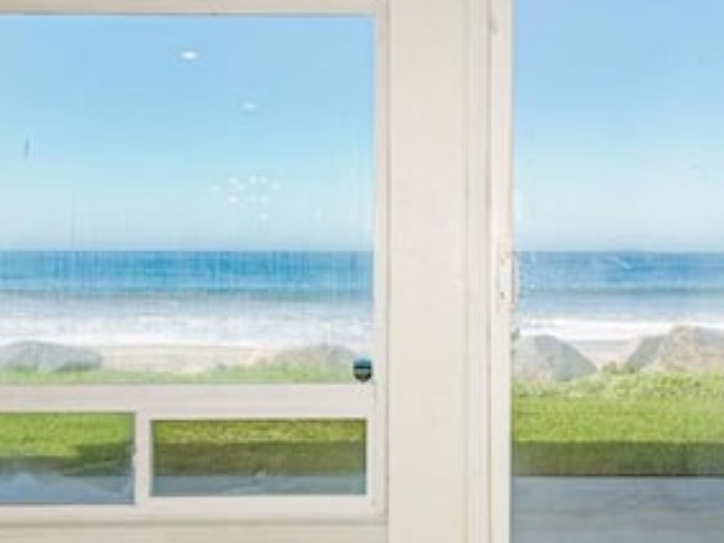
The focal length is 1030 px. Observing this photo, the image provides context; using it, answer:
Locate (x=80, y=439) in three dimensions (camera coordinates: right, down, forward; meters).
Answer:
(-1.10, 0.65, 4.20)

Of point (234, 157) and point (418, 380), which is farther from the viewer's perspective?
point (234, 157)

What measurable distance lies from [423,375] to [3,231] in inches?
73.4

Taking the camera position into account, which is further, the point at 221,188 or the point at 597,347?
the point at 221,188

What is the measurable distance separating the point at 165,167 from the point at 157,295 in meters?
0.51

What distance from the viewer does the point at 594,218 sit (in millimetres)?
3361

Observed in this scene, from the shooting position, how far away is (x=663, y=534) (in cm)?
342

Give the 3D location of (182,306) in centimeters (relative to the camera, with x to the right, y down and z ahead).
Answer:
(-71, 13, 418)

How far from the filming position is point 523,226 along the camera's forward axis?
3377 mm

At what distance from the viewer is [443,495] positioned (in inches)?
134

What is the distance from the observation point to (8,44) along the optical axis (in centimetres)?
414

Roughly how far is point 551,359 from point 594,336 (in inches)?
6.5

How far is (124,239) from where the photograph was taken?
418 cm

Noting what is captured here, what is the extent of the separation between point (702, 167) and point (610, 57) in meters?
0.47

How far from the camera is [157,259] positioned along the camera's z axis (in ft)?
13.7

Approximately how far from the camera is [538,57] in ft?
11.0

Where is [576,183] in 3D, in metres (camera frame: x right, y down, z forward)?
(0.71, -0.29, 3.36)

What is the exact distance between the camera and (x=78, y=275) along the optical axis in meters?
4.20

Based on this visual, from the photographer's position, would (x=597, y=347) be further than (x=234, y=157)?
No

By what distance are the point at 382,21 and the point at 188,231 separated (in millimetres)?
1136

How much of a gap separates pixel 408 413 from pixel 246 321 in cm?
102
